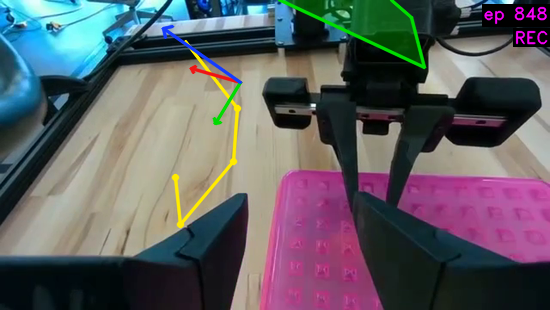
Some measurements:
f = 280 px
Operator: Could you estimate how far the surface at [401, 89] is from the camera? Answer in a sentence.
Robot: The camera depth at the surface at [401, 89] is 0.203 m.
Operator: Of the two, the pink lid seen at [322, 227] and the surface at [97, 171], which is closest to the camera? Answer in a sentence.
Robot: In the comparison between the pink lid seen at [322, 227] and the surface at [97, 171], the closer to the camera is the pink lid seen at [322, 227].
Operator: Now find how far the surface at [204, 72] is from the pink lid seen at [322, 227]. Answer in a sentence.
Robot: The vector from the pink lid seen at [322, 227] to the surface at [204, 72] has a length of 0.386 m.
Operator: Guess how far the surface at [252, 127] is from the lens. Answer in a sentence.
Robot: Along the camera's viewing axis, the surface at [252, 127] is 0.376 m out.
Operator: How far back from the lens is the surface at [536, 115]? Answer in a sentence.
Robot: The distance from the camera to the surface at [536, 115] is 0.344 m.
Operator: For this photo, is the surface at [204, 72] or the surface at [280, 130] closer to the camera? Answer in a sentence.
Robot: Of the surface at [204, 72] and the surface at [280, 130], the lower depth value goes to the surface at [280, 130].
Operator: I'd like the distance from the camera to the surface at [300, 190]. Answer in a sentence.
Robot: The distance between the lens and the surface at [300, 190] is 0.225 m.
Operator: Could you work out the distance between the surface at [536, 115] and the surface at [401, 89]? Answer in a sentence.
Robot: The real-world distance between the surface at [536, 115] and the surface at [401, 89] is approximately 0.273 m.
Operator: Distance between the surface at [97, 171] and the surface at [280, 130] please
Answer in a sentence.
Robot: From the surface at [97, 171] to the surface at [280, 130] it is 0.236 m.
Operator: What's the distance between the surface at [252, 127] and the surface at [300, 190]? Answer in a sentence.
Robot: The surface at [252, 127] and the surface at [300, 190] sit about 0.173 m from each other.
